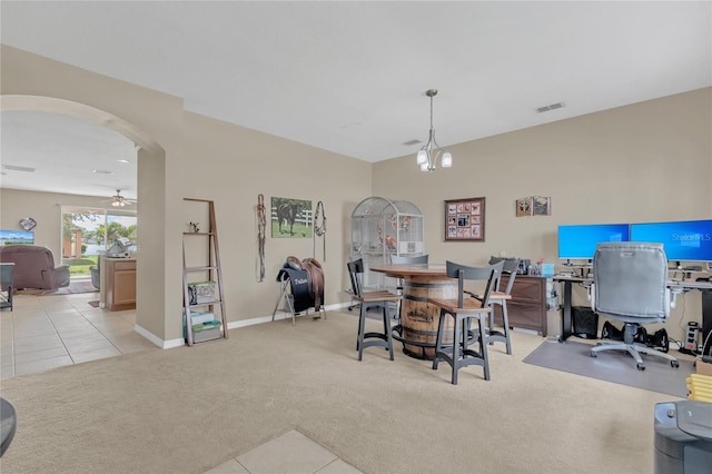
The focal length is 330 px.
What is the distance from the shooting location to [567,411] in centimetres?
233

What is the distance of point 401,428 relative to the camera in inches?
82.8

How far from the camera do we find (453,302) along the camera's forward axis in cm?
315

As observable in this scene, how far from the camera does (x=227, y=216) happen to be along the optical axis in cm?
460

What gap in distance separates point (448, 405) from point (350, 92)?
322 centimetres

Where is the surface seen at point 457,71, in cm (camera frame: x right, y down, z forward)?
(101, -163, 321)

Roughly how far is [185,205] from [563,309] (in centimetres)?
503

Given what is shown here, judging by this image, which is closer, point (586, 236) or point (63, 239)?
point (586, 236)

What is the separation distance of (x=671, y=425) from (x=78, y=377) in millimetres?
4022

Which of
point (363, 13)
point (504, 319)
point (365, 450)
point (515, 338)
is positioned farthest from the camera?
point (515, 338)

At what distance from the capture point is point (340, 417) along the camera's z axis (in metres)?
2.24

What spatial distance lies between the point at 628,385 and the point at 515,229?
2.51 meters

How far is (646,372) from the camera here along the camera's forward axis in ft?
9.96

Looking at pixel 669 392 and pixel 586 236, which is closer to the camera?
pixel 669 392

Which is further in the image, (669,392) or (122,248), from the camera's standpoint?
(122,248)

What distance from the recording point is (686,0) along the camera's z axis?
228 centimetres

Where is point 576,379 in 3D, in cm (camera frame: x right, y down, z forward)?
(194, 126, 286)

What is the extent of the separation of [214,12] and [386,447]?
10.4ft

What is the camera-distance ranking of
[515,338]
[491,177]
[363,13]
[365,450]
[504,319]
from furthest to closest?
[491,177] → [515,338] → [504,319] → [363,13] → [365,450]

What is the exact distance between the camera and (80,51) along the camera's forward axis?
9.39ft

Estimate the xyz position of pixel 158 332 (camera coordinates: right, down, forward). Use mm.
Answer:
(-2331, 1123, 3844)

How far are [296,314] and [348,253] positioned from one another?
166cm

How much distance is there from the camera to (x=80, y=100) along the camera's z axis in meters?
3.10
